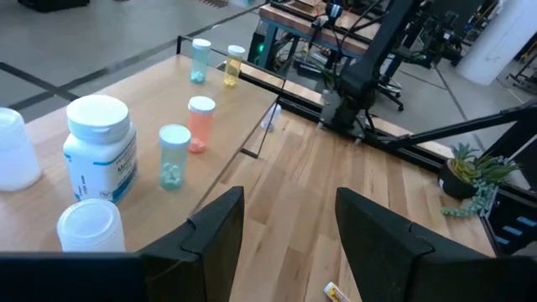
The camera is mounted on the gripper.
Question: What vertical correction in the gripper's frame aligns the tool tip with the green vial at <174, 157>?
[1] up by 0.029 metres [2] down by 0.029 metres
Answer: [2]

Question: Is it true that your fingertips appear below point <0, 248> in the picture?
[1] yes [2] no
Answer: [2]

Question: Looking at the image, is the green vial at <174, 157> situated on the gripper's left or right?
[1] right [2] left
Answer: [2]

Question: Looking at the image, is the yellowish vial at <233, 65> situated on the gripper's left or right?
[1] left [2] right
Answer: [1]

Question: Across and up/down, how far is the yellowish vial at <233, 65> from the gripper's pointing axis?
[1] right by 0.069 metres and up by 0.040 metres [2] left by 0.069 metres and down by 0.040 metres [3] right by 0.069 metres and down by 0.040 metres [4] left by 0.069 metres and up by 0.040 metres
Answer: [4]

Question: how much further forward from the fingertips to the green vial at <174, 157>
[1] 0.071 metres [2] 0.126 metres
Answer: [2]

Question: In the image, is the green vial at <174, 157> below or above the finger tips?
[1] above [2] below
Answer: [1]

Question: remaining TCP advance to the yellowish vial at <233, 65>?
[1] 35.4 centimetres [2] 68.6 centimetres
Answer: [1]

